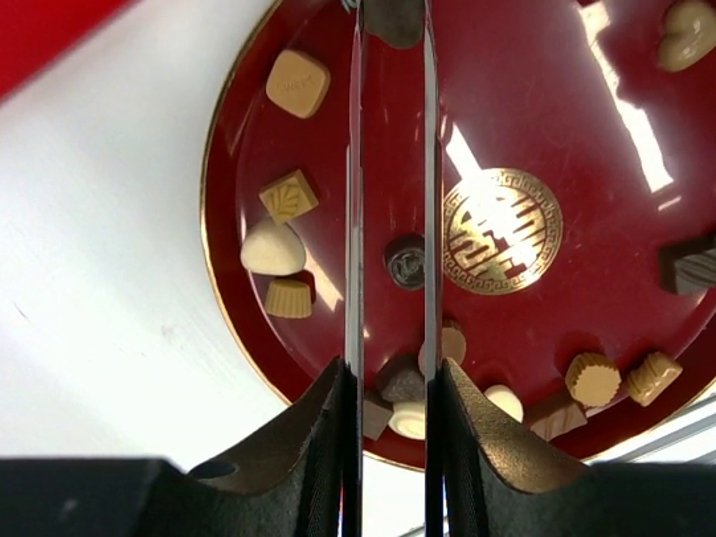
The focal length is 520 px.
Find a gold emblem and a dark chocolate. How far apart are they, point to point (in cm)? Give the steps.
Gold emblem: at (502, 212), depth ≈ 27.6 cm
Dark chocolate: at (687, 263), depth ≈ 27.3 cm
Offset in the image plane ≈ 10.2 cm
Depth offset = 27.6 - 27.3 = 0.3 cm
Distance = √(offset in the image plane² + depth offset²) = √(10.2² + 0.3²) = 10.2 cm
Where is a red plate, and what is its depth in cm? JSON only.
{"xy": [557, 93], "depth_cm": 25.1}
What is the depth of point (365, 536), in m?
0.384
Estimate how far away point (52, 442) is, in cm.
34.5
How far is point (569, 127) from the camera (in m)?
0.258
